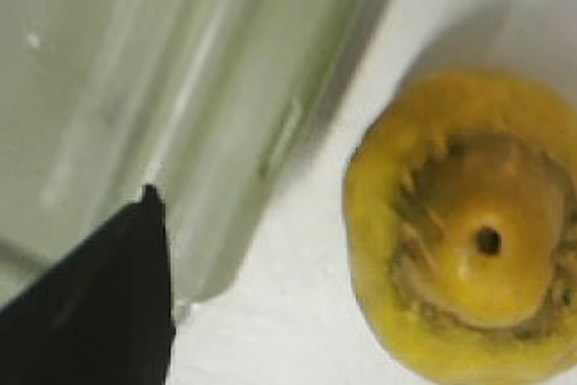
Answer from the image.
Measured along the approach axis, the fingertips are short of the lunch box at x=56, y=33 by 0.07 meters.
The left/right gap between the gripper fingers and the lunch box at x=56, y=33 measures 0.07 meters left.
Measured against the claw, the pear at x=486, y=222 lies right.
